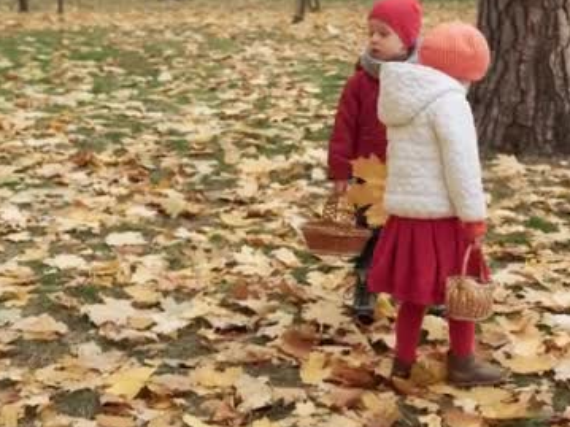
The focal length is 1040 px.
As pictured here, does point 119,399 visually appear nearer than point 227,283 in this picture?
Yes

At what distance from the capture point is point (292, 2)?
23384mm

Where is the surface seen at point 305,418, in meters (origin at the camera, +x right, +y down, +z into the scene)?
(0.07, 0.69, 3.50)

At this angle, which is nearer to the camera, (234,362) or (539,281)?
(234,362)

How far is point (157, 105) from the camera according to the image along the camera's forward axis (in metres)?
9.05

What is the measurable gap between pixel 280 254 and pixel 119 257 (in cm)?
79

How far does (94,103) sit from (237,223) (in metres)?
3.77

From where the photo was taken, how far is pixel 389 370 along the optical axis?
388 centimetres

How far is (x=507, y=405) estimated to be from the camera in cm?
357

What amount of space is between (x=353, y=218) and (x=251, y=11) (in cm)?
1547

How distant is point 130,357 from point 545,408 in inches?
61.7

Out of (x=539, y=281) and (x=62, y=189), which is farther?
(x=62, y=189)

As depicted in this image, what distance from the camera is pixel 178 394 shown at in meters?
3.69

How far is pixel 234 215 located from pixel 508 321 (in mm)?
1973

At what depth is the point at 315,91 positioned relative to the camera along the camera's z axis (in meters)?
9.68

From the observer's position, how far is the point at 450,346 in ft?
12.6

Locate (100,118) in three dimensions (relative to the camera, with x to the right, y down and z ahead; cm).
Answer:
(-148, -76, 843)

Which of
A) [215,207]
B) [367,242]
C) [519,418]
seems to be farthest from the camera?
[215,207]

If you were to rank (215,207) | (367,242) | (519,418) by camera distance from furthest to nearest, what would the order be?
(215,207)
(367,242)
(519,418)

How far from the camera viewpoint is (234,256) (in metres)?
5.18

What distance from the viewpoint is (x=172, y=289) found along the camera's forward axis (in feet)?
15.5

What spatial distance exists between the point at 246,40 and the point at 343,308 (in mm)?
9744

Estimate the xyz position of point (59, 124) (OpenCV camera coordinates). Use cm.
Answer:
(-172, -68, 805)
